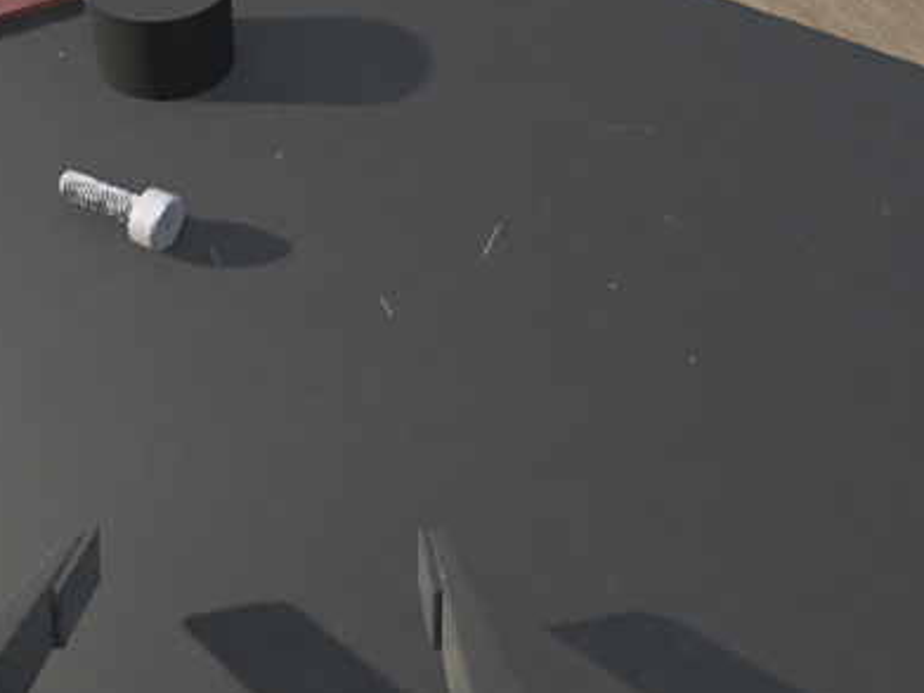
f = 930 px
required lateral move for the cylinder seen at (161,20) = left
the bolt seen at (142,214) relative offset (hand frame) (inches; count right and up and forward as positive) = -1.4, +2.3, +2.6
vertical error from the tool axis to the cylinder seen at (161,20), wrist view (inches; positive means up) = +4.3
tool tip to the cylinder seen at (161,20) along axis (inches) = 4.1
